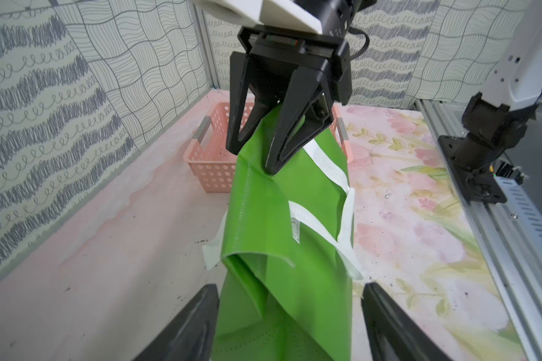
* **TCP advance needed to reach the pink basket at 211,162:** 262 mm
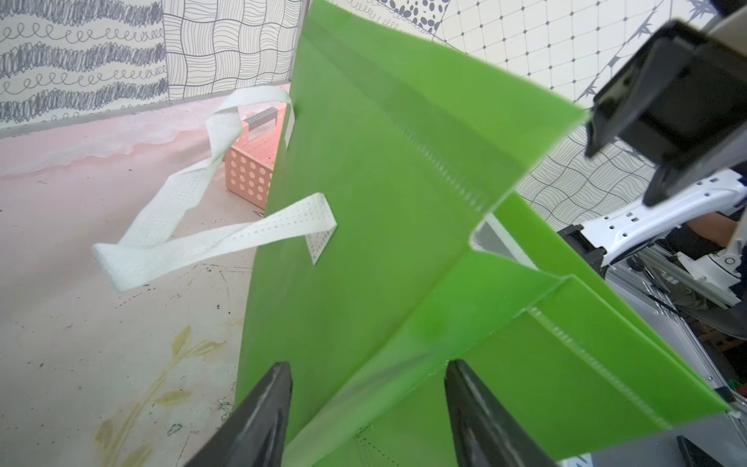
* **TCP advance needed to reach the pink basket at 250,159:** 290 mm
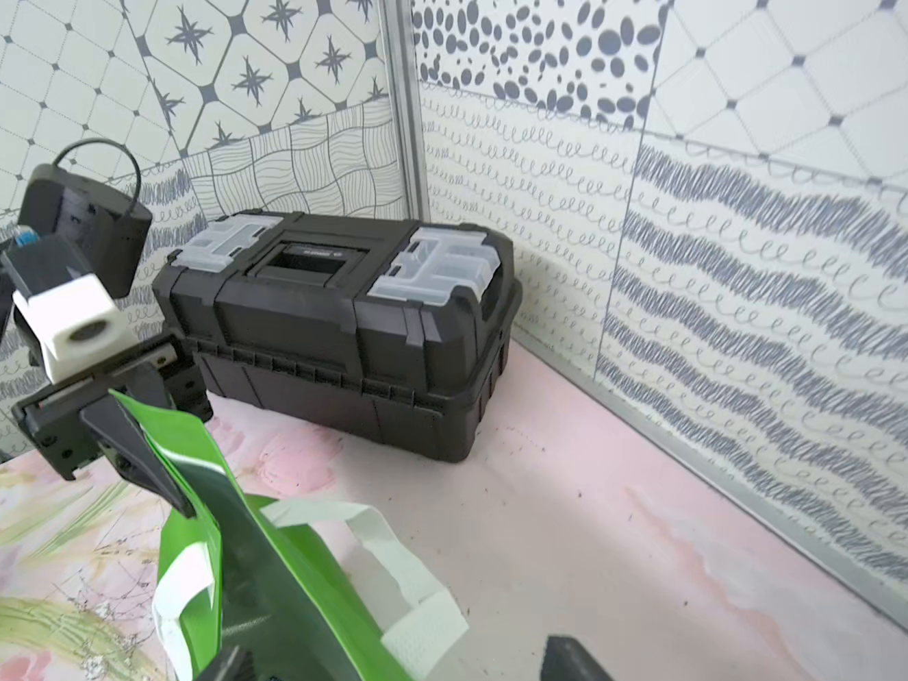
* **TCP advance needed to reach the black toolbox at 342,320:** 362 mm
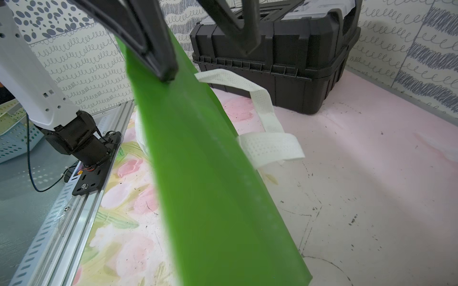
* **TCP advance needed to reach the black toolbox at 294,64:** 287 mm
